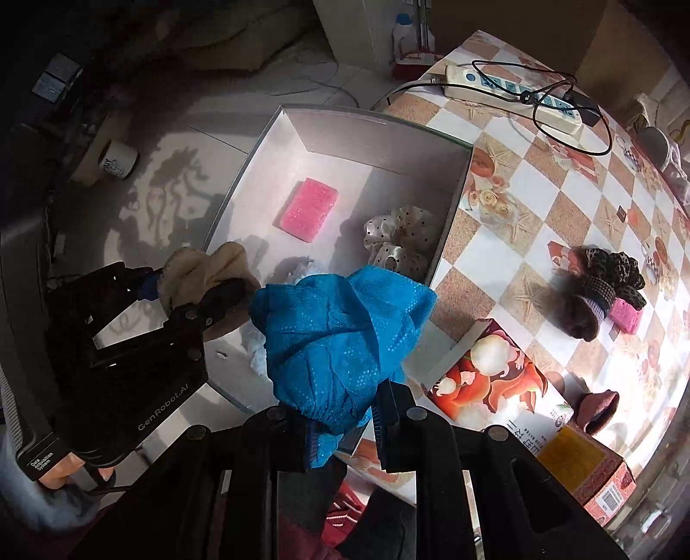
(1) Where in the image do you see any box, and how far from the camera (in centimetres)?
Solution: (379, 125), 21.8 cm
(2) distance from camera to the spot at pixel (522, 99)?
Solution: about 22.5 cm
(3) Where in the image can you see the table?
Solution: (539, 215)
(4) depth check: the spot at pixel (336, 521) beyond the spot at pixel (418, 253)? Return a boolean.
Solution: true
